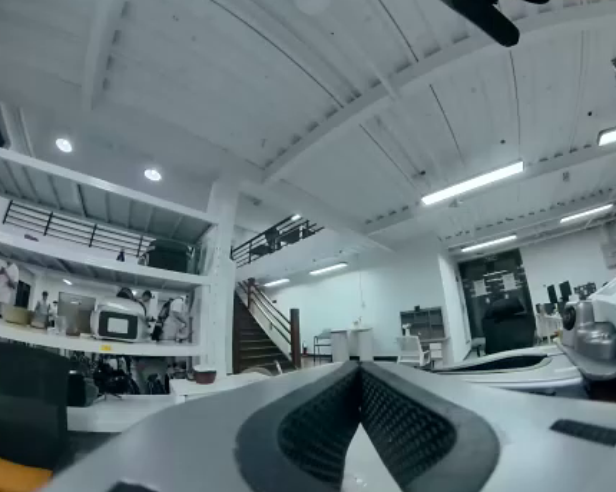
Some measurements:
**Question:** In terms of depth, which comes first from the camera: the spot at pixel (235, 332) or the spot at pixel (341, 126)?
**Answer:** the spot at pixel (341, 126)

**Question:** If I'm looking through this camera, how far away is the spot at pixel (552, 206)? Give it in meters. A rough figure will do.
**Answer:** 2.6 metres

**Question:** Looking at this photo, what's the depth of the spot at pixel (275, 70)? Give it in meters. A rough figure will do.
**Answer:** 1.4 metres

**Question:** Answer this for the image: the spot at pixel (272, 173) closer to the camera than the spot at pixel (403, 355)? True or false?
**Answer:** true

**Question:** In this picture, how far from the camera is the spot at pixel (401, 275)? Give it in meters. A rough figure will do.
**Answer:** 4.1 metres

